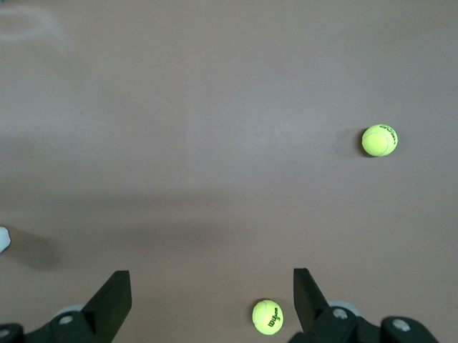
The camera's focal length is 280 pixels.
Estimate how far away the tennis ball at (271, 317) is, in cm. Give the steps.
Actual size ≈ 6.5 cm
Endpoints: (252, 317), (283, 317)
Size in pixels = 283 − 252 = 31 px
Depth = focal length × actual size ÷ size in pixels = 280 × 6.5 ÷ 31 = 58.7 cm
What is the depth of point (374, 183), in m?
0.618
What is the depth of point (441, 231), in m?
0.623
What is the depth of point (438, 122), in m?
0.604
